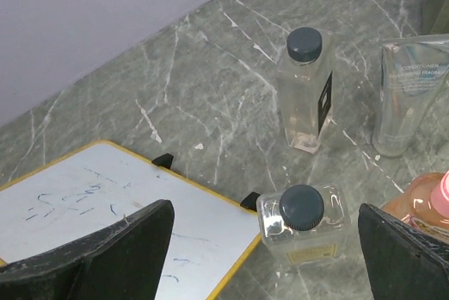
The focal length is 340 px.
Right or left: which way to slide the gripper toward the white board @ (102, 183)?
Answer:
left
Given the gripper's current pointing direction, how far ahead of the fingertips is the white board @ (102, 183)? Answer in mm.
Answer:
179 mm
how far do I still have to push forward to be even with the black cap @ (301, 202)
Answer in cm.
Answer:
6.8 cm
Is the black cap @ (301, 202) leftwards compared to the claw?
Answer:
no
